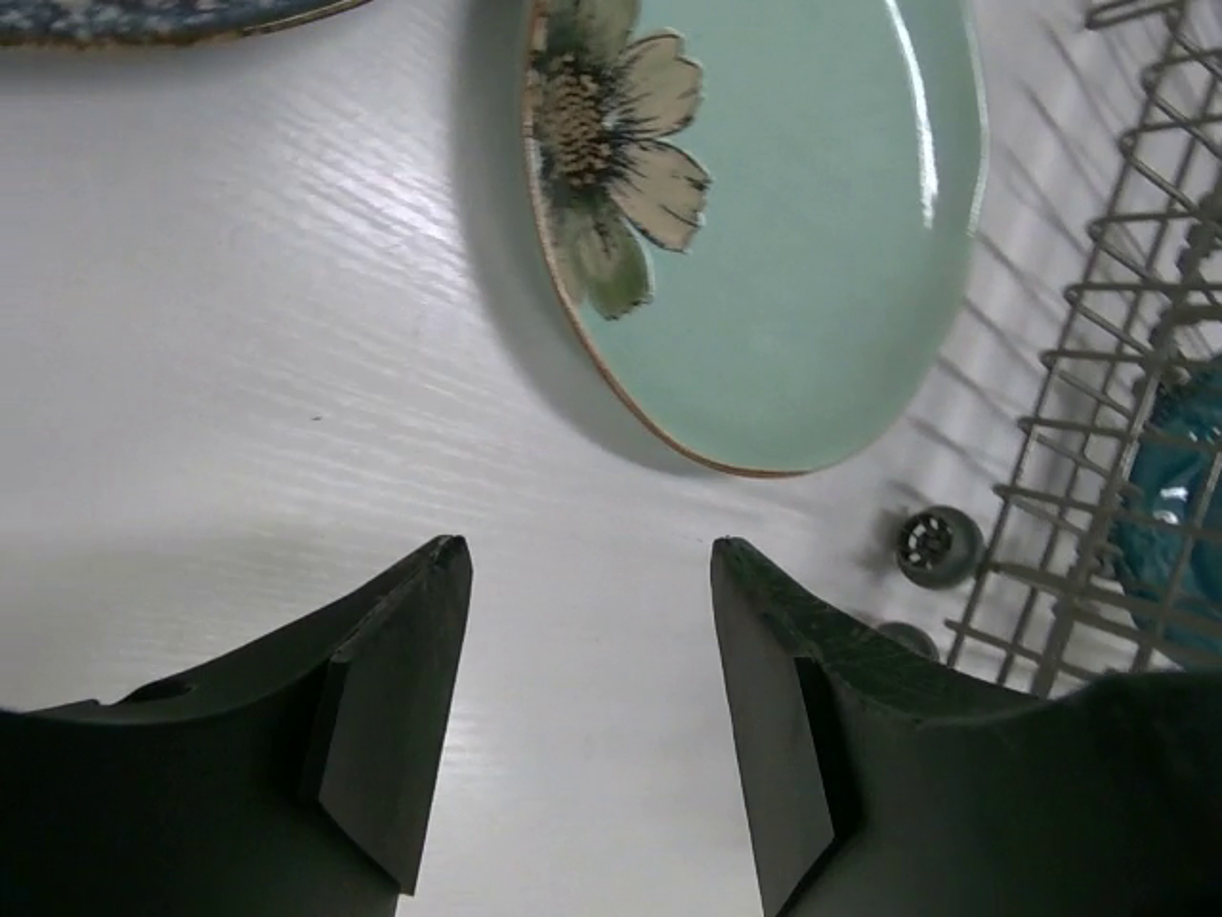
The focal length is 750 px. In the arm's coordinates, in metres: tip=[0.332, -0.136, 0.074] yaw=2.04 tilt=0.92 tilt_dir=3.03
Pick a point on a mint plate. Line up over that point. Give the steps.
Mint plate: at (764, 230)
Spot straight below the gripper: (455, 498)
Offset right in the image ≈ 0.107 m
Offset up in the image ≈ 0.077 m
Image right, in the arm's axes = (cos(yaw), sin(yaw)) = (cos(2.04), sin(2.04)) = (-0.452, 0.892)
Image up, in the arm's axes = (-sin(yaw), cos(yaw)) = (-0.892, -0.452)
Move = offset right × image right + offset up × image up = 0.107 × (-0.452, 0.892) + 0.077 × (-0.892, -0.452) = (-0.117, 0.061) m
Goal = tip + move = (0.332, -0.136) + (-0.117, 0.061) = (0.215, -0.075) m
Distance to move = √((-0.117)² + 0.061²) = 0.132 m
Already lined up (within 0.02 m)? 0.132 ≥ 0.02, so no
